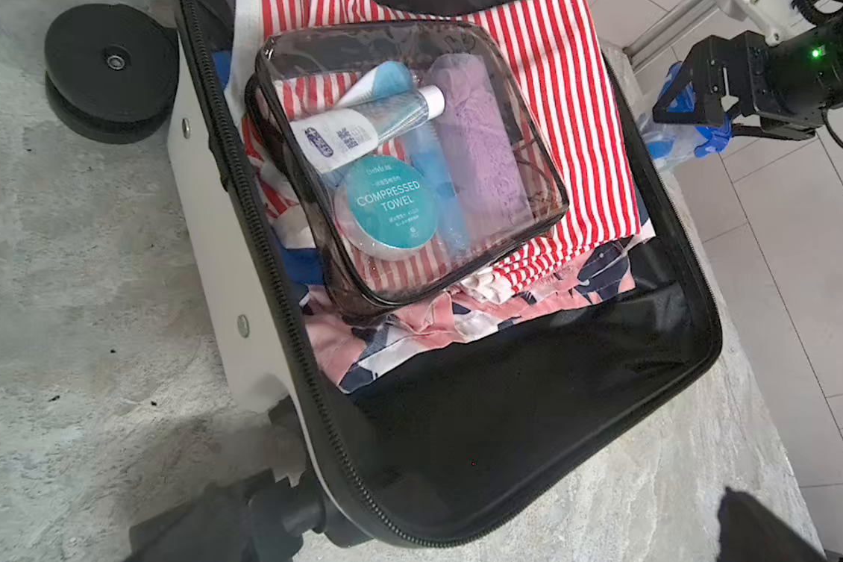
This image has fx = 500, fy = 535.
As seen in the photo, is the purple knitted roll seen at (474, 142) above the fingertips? Yes.
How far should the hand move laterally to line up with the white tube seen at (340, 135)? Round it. Something like 7 centimeters left.
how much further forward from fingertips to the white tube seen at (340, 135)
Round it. Estimated 21 centimeters.
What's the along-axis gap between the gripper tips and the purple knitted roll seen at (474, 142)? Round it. Estimated 26 centimeters.
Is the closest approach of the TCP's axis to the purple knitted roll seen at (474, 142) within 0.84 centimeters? no
